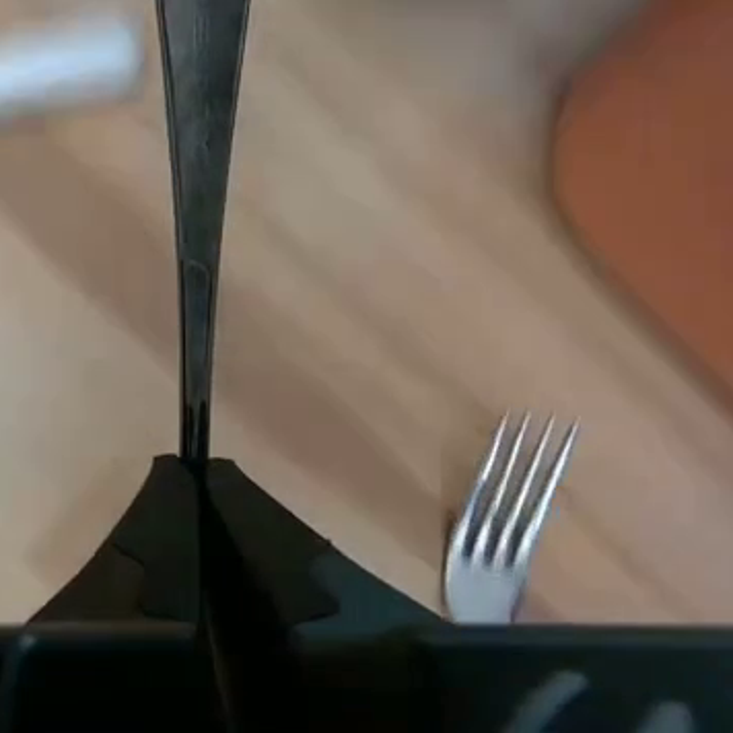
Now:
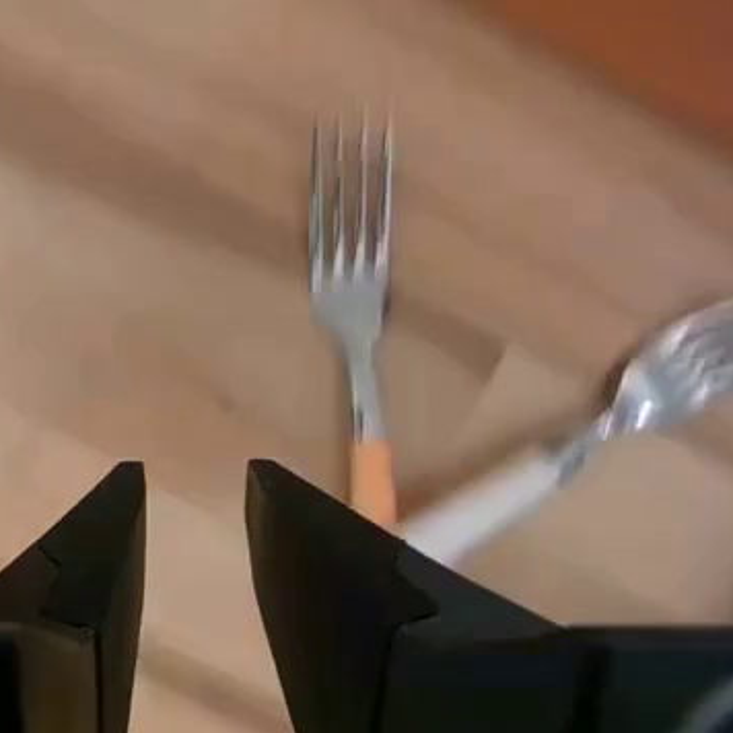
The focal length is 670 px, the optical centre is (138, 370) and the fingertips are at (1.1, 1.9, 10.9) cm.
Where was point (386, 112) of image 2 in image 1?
[574, 418]
